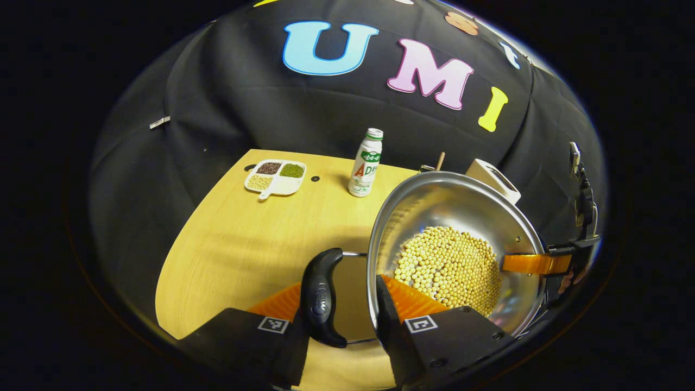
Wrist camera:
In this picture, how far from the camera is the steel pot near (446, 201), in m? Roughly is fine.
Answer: 0.23 meters or so.
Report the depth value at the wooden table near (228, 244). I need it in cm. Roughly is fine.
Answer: It's roughly 28 centimeters from the lens.
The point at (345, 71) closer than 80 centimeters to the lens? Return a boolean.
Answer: true
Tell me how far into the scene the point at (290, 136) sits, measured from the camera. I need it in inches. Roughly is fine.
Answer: The point at (290, 136) sits about 24 inches away.
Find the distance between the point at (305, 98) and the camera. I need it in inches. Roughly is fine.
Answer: Looks like 20 inches.
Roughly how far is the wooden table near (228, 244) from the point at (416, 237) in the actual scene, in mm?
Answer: ~348 millimeters
